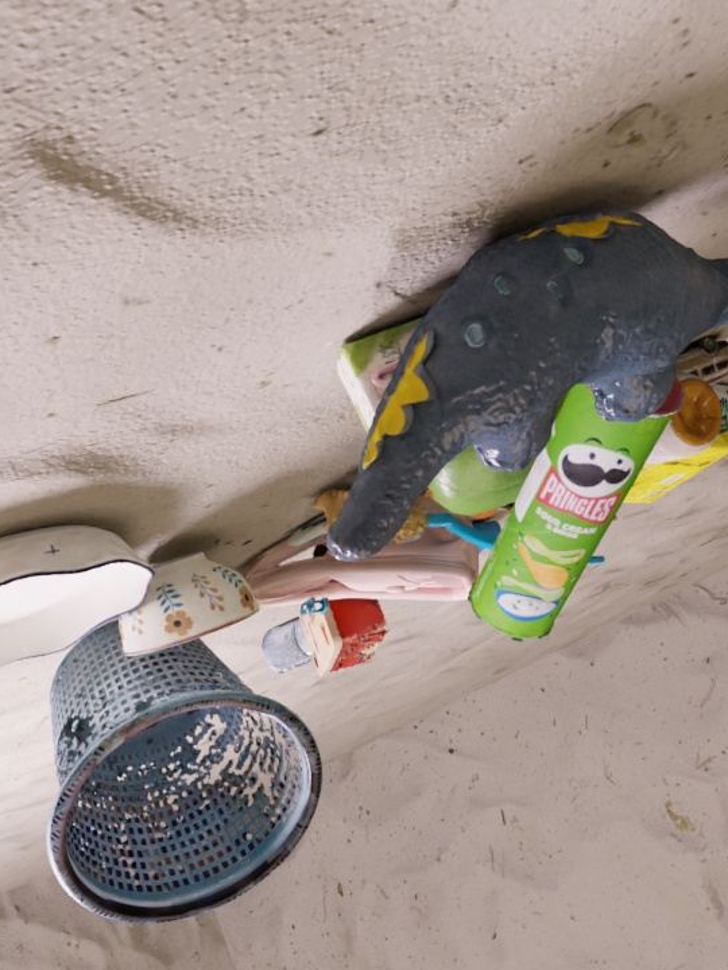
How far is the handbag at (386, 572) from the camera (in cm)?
116.8
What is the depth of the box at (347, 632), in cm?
132.9
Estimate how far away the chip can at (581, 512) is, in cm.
87.5
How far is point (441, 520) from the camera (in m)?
1.013
